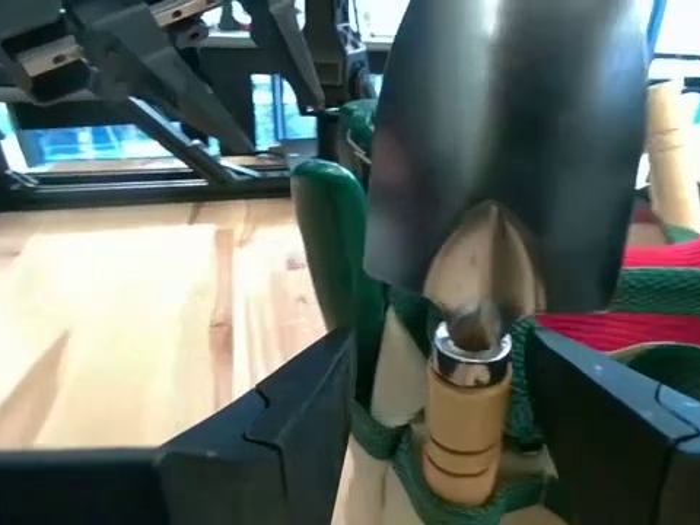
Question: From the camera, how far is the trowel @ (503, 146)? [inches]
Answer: 3.0 inches

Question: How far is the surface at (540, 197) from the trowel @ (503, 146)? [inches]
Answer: 0.4 inches

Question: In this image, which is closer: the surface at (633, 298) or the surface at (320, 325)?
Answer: The surface at (633, 298)

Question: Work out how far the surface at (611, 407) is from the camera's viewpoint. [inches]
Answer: 2.6 inches

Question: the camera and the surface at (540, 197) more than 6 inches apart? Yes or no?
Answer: No

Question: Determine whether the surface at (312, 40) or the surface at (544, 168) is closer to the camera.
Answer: The surface at (544, 168)

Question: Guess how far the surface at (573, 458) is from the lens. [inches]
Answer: 3.1 inches

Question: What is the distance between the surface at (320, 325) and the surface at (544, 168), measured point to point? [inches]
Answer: 10.8 inches

